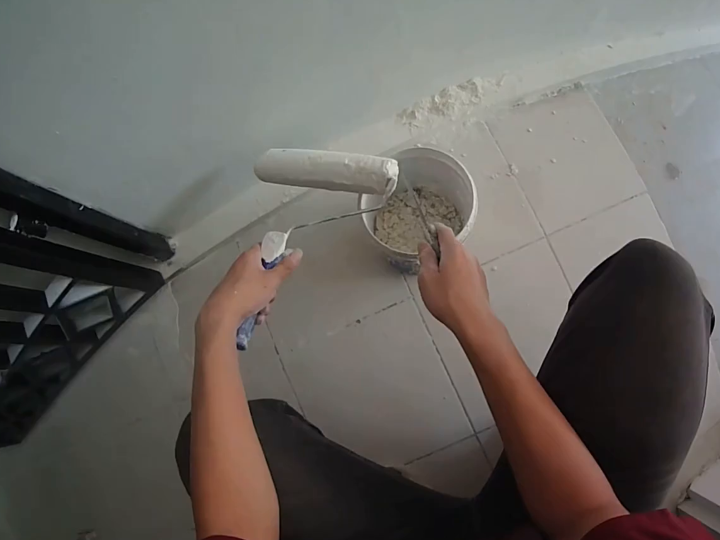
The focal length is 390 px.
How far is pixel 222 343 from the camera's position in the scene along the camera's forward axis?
38.1 cm

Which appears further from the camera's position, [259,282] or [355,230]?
[355,230]

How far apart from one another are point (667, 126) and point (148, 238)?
1.28 metres

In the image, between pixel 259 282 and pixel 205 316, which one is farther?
pixel 259 282

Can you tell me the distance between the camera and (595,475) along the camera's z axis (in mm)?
270

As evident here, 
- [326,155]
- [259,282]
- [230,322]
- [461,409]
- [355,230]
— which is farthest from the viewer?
[355,230]

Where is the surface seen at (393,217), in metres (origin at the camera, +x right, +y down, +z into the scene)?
(0.063, -0.102, 0.754)

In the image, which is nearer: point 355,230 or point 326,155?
point 326,155

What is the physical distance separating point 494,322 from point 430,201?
0.42 metres

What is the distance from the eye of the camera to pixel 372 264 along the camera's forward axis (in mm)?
777

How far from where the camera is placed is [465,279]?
39.8 cm

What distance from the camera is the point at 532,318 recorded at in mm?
682

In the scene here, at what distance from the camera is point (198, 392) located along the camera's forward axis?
14.24 inches

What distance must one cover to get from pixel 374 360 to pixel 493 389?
393 mm

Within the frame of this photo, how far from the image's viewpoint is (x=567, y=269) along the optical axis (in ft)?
2.28

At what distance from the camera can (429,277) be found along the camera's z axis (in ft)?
1.36

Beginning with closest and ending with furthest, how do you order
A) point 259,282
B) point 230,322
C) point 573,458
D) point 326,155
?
point 573,458 < point 230,322 < point 259,282 < point 326,155

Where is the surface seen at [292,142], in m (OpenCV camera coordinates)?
(-0.143, -0.259, 0.756)

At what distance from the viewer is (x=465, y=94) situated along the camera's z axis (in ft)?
2.50

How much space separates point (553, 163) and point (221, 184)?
709mm

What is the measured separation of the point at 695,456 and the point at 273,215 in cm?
109.5

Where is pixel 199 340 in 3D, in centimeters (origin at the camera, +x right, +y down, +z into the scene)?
(-17.8, 7.3, 39.4)

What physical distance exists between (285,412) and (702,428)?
2.864 ft
